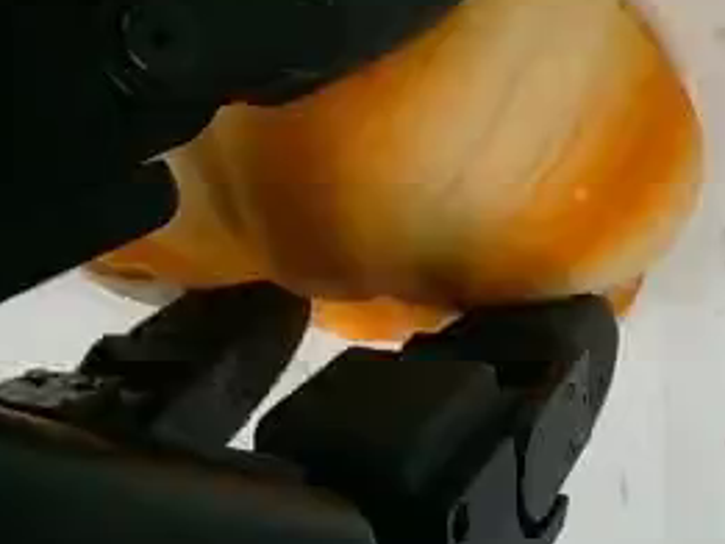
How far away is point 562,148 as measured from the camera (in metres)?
0.147

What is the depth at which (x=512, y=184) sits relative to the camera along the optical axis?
146 millimetres

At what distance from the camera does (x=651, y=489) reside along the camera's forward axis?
9.53 inches

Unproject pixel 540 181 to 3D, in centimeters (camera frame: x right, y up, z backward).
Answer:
(2.4, 1.2, -14.7)

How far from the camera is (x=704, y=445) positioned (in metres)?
0.228

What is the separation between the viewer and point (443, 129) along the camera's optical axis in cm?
14.2

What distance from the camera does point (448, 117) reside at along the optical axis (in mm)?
141

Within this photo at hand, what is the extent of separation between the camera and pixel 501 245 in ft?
0.491

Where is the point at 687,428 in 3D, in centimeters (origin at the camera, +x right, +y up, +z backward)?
(6.8, -3.3, -22.6)

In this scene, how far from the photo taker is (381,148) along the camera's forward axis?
142 millimetres

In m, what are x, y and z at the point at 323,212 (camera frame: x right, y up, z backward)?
(-0.005, 0.008, -0.148)

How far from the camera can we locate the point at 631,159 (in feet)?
0.499

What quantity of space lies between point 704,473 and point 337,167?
0.435 feet
